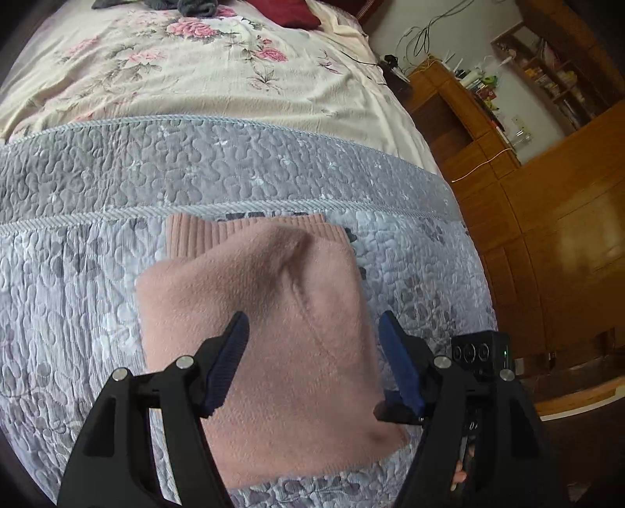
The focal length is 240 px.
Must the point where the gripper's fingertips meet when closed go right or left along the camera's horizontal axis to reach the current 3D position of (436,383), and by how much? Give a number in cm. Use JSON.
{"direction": "right", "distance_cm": 4.3}

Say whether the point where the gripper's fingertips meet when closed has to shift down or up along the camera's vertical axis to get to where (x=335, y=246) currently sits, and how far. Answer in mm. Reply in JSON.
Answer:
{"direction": "up", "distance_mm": 46}

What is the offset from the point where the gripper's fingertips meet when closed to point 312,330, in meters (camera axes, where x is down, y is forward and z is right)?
(0.032, 0.082, -0.001)

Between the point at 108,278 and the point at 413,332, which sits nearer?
the point at 108,278

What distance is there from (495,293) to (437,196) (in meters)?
1.138

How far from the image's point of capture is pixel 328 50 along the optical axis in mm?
614

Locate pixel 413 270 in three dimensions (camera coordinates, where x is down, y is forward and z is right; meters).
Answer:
(0.022, 0.377, 0.167)

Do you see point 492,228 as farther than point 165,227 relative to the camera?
Yes

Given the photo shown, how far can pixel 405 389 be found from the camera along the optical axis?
0.075 meters

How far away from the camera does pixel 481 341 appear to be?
7.82 inches

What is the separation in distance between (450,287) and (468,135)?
1600 millimetres

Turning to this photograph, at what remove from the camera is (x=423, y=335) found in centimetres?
34.3

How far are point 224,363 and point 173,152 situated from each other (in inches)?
12.14

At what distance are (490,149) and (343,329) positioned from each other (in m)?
1.643

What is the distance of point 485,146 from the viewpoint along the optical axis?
45.78 inches

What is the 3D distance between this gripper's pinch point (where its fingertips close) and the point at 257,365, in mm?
79

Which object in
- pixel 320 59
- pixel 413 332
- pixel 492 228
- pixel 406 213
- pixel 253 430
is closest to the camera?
pixel 253 430

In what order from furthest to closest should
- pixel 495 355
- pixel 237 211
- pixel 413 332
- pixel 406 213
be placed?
pixel 406 213, pixel 413 332, pixel 237 211, pixel 495 355

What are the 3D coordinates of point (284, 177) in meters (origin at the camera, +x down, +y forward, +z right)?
(-0.114, 0.330, -0.041)

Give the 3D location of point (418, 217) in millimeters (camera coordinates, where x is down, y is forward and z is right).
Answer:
(-80, 452, 213)

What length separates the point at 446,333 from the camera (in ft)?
1.233

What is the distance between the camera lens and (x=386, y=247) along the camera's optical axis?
1.190 feet

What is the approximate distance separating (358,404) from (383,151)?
49.2 cm

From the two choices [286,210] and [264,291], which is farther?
[286,210]

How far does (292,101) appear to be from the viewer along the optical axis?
386 millimetres

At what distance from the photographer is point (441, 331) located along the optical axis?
1.219 ft

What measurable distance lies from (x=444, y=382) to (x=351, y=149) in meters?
0.440
